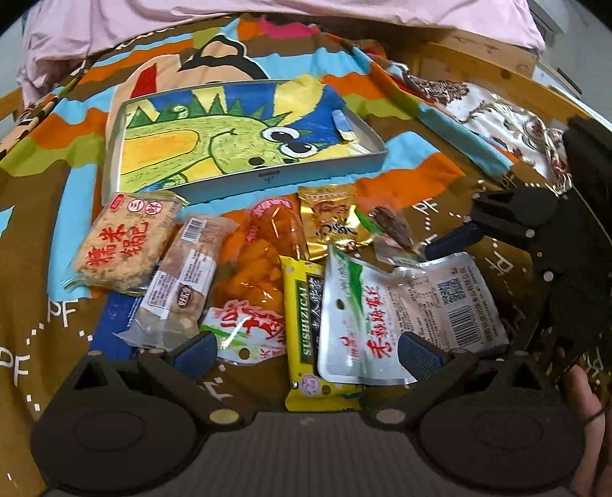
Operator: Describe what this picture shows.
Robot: A gripper is positioned in front of several packaged snacks and a shallow picture tray, all lying on a colorful patterned cloth, with a black robotic device at the right.
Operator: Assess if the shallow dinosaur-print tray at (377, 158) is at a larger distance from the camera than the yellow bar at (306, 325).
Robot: Yes.
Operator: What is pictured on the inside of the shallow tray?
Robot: A green cartoon dinosaur
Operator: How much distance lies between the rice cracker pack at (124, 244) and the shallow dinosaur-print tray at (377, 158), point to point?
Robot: 304 mm.
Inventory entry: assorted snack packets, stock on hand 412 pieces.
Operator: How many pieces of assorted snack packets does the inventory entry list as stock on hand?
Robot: 412 pieces
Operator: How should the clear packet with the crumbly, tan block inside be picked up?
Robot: Grip it gently by its edges so the contents aren't crushed.
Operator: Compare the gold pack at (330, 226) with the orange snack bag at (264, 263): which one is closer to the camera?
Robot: The orange snack bag.
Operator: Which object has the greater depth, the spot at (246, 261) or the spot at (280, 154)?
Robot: The spot at (280, 154).
